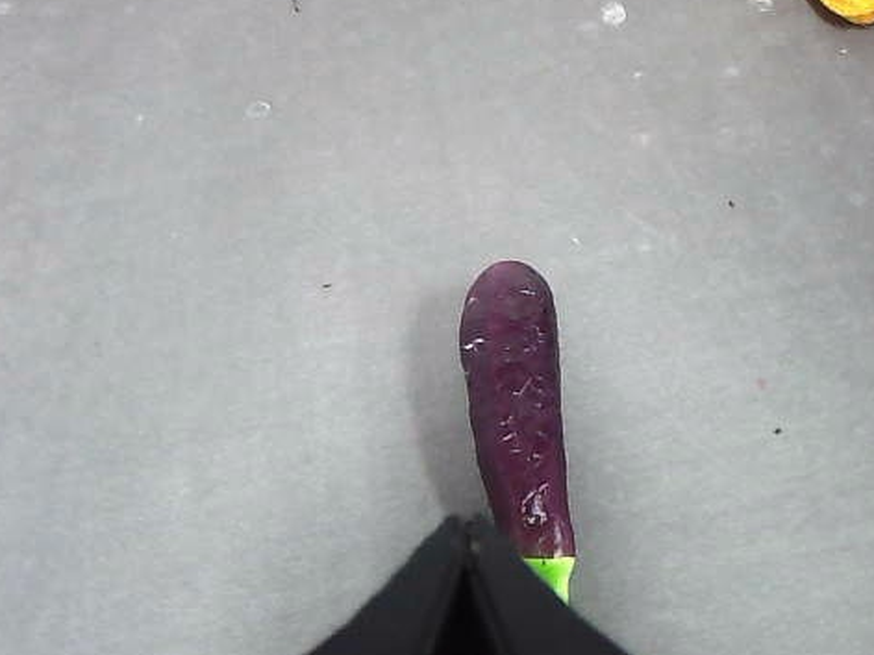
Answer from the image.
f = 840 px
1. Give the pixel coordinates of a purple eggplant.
x=517, y=400
